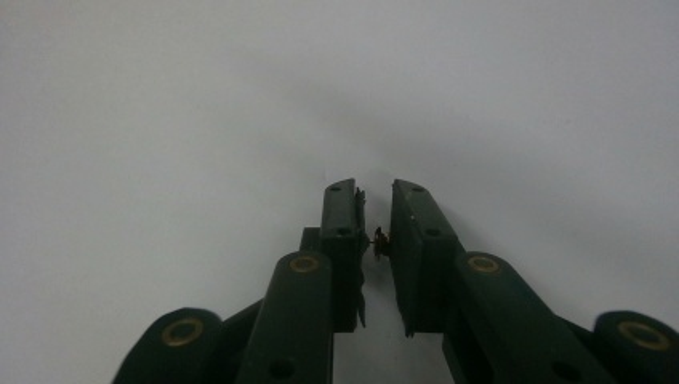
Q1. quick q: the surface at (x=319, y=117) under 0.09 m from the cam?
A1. no

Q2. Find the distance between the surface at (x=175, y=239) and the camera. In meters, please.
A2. 0.128 m

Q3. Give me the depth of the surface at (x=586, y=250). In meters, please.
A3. 0.123 m

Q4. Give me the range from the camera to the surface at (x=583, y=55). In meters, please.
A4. 0.146 m

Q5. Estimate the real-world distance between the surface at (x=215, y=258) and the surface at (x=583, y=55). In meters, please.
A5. 0.171 m

